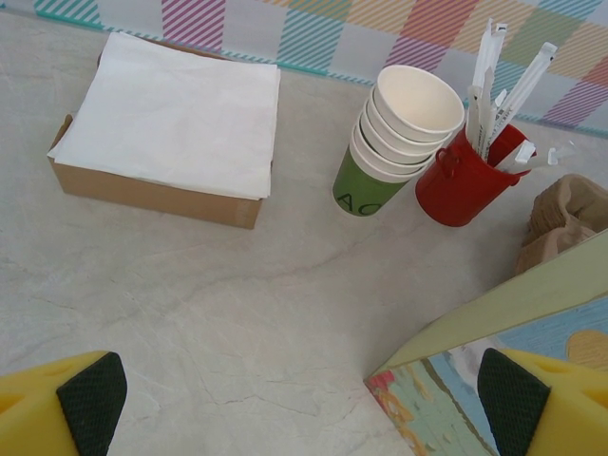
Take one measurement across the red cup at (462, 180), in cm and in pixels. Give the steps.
Physical span ≈ 14.8 cm
Opposite edges: (427, 213), (518, 130)
Apparent span = √((518 − 427)² + (213 − 130)²) = 123 px
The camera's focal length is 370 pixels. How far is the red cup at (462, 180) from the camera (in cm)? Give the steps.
Distance = focal length × physical span ÷ apparent span = 370 × 14.8 ÷ 123 = 44.5 cm
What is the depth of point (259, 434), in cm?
32.6
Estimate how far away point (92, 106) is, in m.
0.381
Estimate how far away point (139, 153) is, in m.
0.367
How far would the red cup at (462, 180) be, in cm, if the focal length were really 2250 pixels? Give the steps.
Distance = focal length × physical span ÷ apparent span = 2250 × 14.8 ÷ 123 = 270.7 cm
